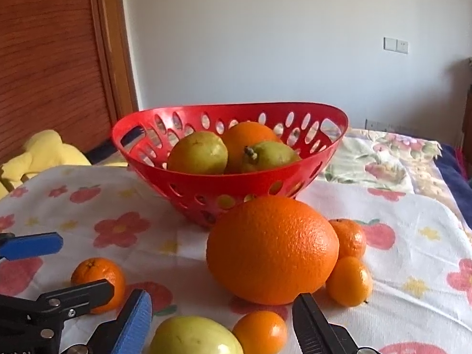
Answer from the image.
If the photo is trimmed a little at a time from the bottom, which of the yellow plush toy or the large round orange @ (270, 250) gets cut off first?
Answer: The large round orange
Suppose someone pokes the yellow plush toy so it slides left in the picture; does it go away from the centre or toward the centre of the frame?
Answer: Away from the centre
Suppose the yellow plush toy gets packed so it sits right over the large round orange @ (270, 250). In the photo, does the yellow plush toy move right or left?
Answer: Right
In a depth map where nearer surfaces are rendered brighter, which of the large round orange @ (270, 250) or the yellow plush toy would appear brighter?
Answer: The large round orange
